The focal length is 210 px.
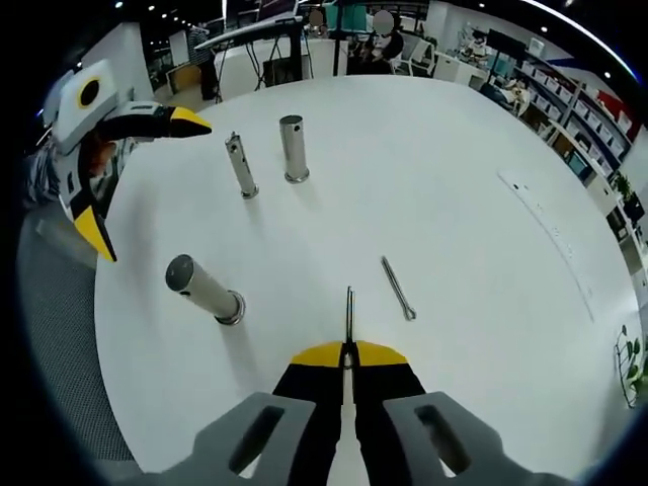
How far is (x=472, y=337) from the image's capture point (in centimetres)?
13.2

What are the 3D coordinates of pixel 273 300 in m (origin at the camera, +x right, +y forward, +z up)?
(-0.045, 0.145, -0.037)

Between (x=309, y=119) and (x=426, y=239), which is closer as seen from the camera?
(x=426, y=239)

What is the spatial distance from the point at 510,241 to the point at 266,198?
0.862 feet

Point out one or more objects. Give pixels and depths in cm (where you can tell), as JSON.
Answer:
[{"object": "thin wire cotter pin", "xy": [349, 305]}, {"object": "loose cotter pin", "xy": [399, 289], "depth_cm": 15.0}]

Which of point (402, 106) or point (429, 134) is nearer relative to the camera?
point (429, 134)

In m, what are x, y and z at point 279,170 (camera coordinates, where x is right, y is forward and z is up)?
(-0.061, 0.214, 0.083)

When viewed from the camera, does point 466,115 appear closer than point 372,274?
No

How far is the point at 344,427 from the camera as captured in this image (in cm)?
10.1

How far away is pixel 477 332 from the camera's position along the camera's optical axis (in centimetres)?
13.4

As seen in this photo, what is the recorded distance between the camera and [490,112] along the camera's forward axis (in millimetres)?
426

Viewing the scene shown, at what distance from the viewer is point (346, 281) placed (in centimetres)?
15.5

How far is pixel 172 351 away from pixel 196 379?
0.102ft

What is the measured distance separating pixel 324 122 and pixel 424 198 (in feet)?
0.611

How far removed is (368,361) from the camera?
88 millimetres

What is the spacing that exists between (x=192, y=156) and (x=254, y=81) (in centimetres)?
169.3

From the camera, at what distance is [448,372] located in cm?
12.0

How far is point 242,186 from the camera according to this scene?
181 millimetres
